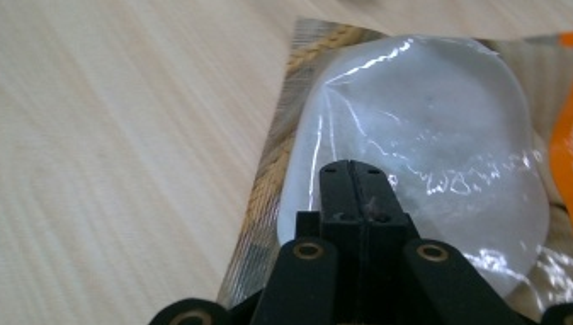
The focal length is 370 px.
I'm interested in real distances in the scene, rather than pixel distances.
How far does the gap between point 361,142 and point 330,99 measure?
0.02m

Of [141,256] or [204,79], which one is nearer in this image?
[141,256]

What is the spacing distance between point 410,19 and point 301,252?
128 mm

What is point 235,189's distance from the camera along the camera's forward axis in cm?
14.1

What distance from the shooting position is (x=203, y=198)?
141mm

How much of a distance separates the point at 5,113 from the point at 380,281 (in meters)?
0.16

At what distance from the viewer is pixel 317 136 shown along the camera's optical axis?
0.12 m

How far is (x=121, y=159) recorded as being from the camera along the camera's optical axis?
148 millimetres

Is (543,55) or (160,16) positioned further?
(160,16)

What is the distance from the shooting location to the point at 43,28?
17.0cm

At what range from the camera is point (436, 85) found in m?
0.12

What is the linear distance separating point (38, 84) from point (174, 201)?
0.264 feet

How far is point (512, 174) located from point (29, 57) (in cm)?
19.5

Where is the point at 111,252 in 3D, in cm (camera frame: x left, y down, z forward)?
(6.3, 3.3, 13.7)

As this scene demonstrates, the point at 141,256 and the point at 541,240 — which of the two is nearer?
the point at 541,240

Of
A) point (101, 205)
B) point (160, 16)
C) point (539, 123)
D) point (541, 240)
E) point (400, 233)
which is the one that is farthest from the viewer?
point (160, 16)

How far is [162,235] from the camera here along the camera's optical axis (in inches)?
5.42

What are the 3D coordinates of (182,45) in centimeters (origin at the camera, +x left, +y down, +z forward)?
(4.4, -5.0, 16.2)

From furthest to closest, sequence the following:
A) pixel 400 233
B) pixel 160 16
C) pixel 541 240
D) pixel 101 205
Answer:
pixel 160 16
pixel 101 205
pixel 541 240
pixel 400 233

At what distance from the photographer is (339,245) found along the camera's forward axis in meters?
0.07

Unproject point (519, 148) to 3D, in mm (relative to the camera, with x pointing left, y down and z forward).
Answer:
(-75, -4, 113)

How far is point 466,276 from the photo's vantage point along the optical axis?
0.06 metres
